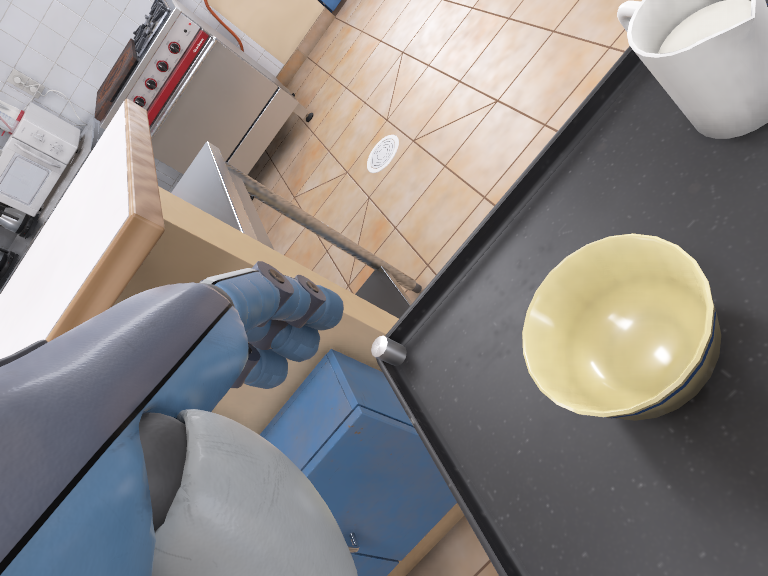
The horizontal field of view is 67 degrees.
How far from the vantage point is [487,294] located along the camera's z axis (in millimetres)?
574

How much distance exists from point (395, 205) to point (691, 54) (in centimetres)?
193.2

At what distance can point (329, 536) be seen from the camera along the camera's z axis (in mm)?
84

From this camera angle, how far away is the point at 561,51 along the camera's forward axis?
1.975 meters

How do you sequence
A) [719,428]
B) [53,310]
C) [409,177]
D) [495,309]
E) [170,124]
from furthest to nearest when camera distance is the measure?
[170,124] → [409,177] → [53,310] → [495,309] → [719,428]

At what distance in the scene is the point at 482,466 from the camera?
1.625 feet

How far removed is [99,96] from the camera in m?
3.090

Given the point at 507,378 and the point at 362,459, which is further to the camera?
the point at 362,459

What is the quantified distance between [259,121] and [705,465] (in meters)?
3.049

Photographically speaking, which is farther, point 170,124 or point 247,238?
point 170,124

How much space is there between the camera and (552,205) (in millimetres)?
562

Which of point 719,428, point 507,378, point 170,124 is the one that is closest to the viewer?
point 719,428

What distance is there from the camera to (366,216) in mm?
2426

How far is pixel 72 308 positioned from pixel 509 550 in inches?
20.44

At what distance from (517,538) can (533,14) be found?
2173 mm

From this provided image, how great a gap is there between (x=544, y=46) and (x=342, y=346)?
5.057 feet

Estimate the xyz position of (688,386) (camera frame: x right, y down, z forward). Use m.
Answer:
(0.185, 0.060, 0.351)

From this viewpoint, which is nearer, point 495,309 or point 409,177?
point 495,309

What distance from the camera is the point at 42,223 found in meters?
3.059

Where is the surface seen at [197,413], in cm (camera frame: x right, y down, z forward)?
(-2.7, 1.8, 8.3)

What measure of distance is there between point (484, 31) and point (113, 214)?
2.086 metres

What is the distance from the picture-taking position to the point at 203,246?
2.757 feet

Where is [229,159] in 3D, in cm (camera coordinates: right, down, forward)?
(-84.7, -70.4, 316.3)
